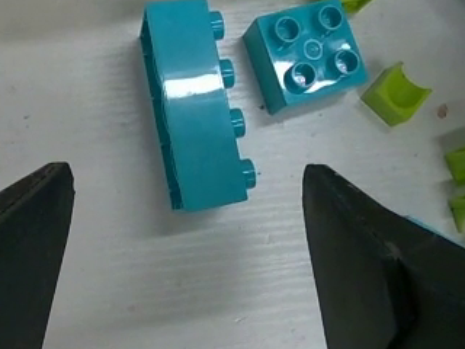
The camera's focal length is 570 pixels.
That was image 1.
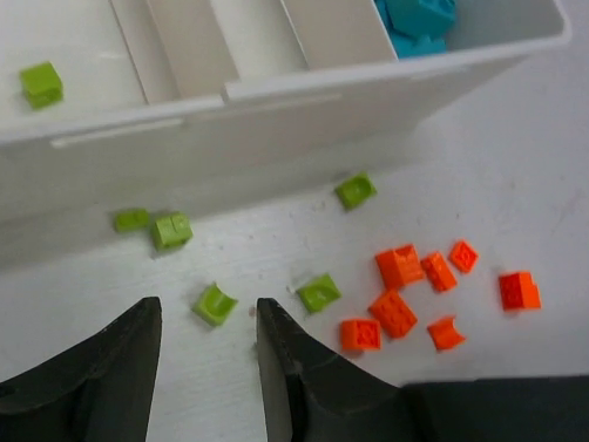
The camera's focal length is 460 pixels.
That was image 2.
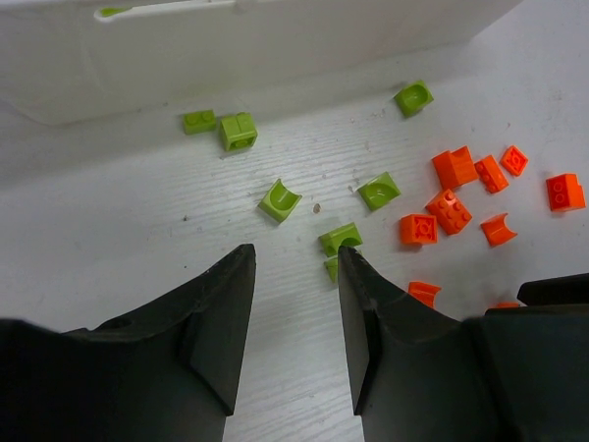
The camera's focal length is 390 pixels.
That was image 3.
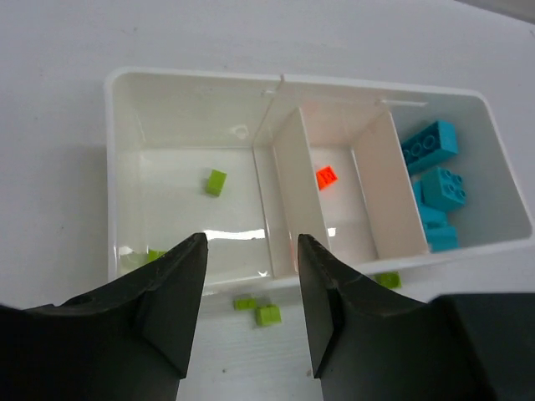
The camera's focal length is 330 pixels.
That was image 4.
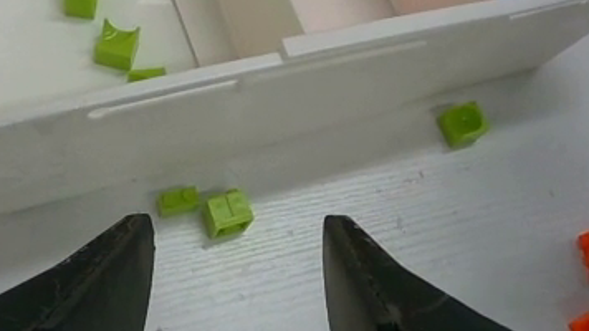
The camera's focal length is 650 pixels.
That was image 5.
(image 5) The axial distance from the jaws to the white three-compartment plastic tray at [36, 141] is 4.2 cm.
